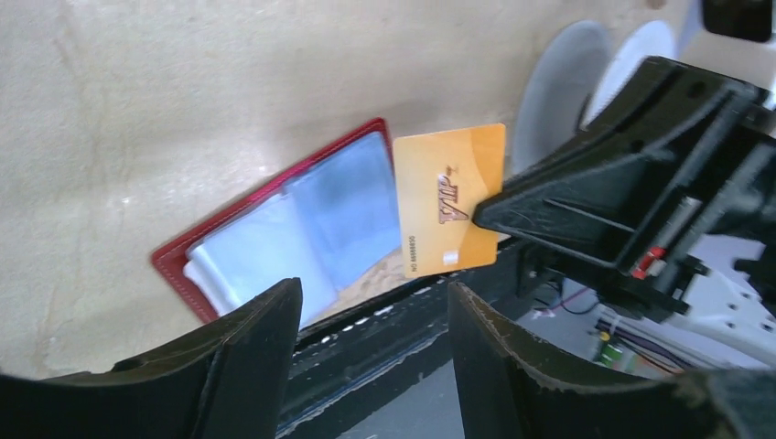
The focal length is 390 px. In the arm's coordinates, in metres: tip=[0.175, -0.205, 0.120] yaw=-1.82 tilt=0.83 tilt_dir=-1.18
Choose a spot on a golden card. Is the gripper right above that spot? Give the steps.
Golden card: at (448, 164)
Going straight down, the gripper lands at: (257, 213)
Offset right in the image: about 0.060 m
Offset up in the image: about 0.034 m
Image right, in the arm's axes = (cos(yaw), sin(yaw)) = (cos(-1.82), sin(-1.82)) = (-0.247, -0.969)
Image up, in the arm's axes = (-sin(yaw), cos(yaw)) = (0.969, -0.247)
Move = offset right * image right + offset up * image up = 0.060 * (-0.247, -0.969) + 0.034 * (0.969, -0.247) = (0.018, -0.067) m
Goal = tip + move = (0.175, -0.205) + (0.018, -0.067) = (0.193, -0.272) m
Length of the move = sqrt(0.018^2 + (-0.067)^2) = 0.069 m
Lined up (within 0.02 m)? 0.069 >= 0.02, so no
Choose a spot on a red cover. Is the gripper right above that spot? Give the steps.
Red cover: at (168, 258)
Going straight down, the gripper lands at: (257, 213)
Offset right in the image: about -0.046 m
Offset up in the image: about -0.016 m
Image right, in the arm's axes = (cos(yaw), sin(yaw)) = (cos(-1.82), sin(-1.82)) = (-0.247, -0.969)
Image up, in the arm's axes = (-sin(yaw), cos(yaw)) = (0.969, -0.247)
Move = offset right * image right + offset up * image up = -0.046 * (-0.247, -0.969) + (-0.016) * (0.969, -0.247) = (-0.004, 0.049) m
Goal = tip + move = (0.175, -0.205) + (-0.004, 0.049) = (0.171, -0.156) m
Length of the move = sqrt((-0.004)^2 + 0.049^2) = 0.049 m
Lined up (within 0.02 m)? 0.049 >= 0.02, so no
